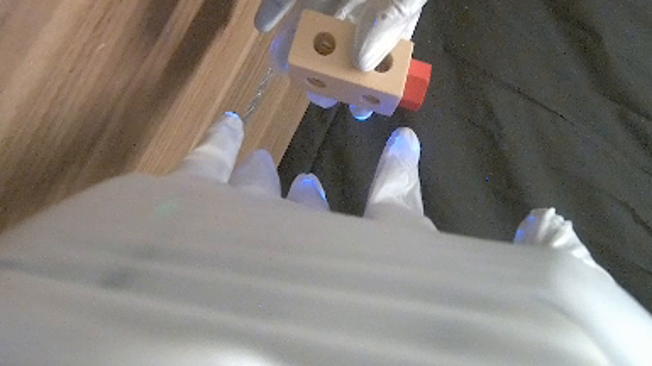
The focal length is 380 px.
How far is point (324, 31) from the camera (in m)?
0.195
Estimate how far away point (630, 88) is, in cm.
72.2
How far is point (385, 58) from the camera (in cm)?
19.6
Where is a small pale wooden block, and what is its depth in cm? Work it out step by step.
Position in the image: (322, 70)
Edge pixels: (291, 45), (405, 80)
Apparent size = sqrt((405 - 291)^2 + (80 - 45)^2) = 119 px
Real size ≈ 6.1 cm
Distance = focal length * real size / apparent size = 380 * 6.1 / 119 = 19.5 cm
